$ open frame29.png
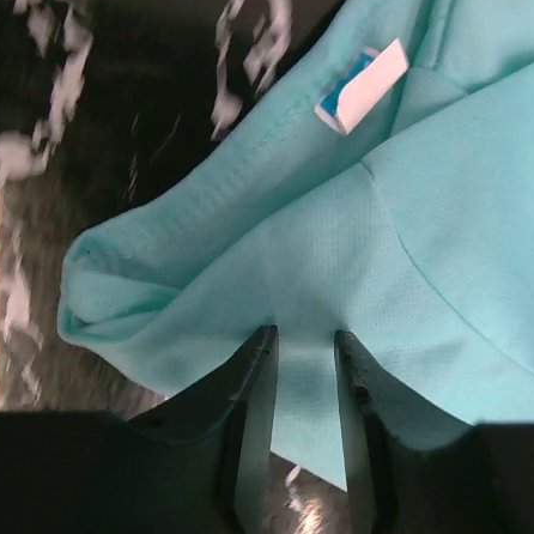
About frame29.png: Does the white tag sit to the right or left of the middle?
right
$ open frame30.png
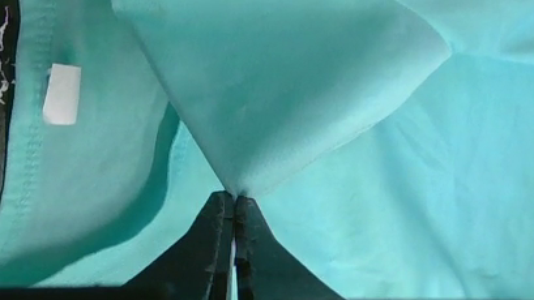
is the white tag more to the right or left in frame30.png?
left
